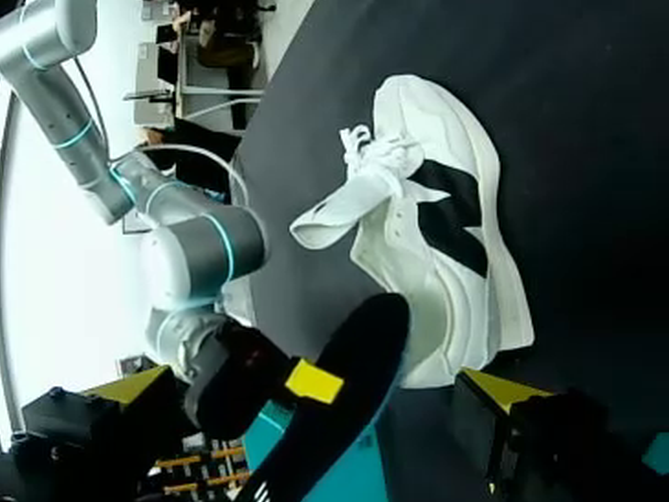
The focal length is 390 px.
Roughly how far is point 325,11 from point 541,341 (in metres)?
0.56

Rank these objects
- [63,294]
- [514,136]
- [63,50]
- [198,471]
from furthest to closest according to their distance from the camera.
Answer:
1. [63,294]
2. [198,471]
3. [63,50]
4. [514,136]

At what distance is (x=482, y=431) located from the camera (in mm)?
80

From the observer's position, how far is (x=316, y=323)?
0.69 meters

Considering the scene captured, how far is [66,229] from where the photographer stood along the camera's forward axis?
271.8cm

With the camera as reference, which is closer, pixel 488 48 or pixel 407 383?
pixel 407 383

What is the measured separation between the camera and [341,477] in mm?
491

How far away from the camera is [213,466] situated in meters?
2.42

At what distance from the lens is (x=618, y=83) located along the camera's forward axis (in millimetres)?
196

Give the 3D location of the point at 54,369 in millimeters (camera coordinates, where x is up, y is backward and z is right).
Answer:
(-1004, -2439, -2252)

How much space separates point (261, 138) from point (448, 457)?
757mm

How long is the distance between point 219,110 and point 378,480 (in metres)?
3.49

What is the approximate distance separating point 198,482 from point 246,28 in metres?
3.77

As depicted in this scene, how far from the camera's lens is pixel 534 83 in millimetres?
261

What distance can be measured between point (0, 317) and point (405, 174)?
3.48 m

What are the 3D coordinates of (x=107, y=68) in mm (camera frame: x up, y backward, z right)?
(1795, -3057, -2252)

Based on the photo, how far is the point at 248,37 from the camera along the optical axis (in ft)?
10.06

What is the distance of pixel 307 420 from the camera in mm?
273

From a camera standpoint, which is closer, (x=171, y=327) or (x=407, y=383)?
(x=407, y=383)

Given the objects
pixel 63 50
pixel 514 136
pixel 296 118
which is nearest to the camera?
pixel 514 136

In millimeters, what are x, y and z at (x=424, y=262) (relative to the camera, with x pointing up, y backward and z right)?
(-9, -282, 67)

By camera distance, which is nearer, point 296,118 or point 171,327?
point 171,327

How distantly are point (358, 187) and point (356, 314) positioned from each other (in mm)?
112
